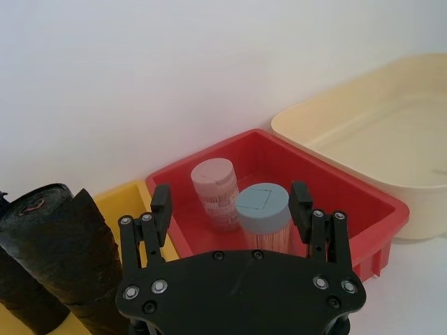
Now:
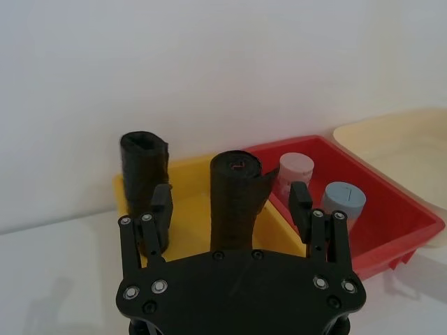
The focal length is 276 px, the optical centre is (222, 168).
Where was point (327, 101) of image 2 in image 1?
[250, 87]
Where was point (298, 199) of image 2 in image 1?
on the gripper
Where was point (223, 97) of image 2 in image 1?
[98, 116]
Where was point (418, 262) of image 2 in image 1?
[402, 266]
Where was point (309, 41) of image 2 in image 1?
[190, 23]
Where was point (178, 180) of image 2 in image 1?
hidden
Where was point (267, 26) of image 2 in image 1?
[120, 19]
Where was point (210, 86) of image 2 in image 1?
[72, 107]
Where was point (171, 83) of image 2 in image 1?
[14, 117]
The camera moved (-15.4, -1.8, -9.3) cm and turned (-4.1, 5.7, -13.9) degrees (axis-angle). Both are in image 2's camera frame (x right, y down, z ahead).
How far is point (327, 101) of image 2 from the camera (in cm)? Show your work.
In image 1: (250, 87)
Lens distortion: small
With the camera's turn undone = (250, 87) rotated by (4.1, -5.7, 13.9) degrees = (244, 72)
Parallax in x = 244 - 327 = -83 px
Pixels from centre = 244 - 222 = 22 px
Depth = (focal length * move right - pixels from centre * move ahead) / parallax = (276 * (-15.4) - 22 * (-9.3)) / (-83) = (-4250.4 - (-204.6)) / (-83) = -4045.8 / (-83) = 48.7 cm
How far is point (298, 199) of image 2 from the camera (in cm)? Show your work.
In image 1: it moves with the camera, so can't triangulate
Estimated depth ≈ 16.1 cm
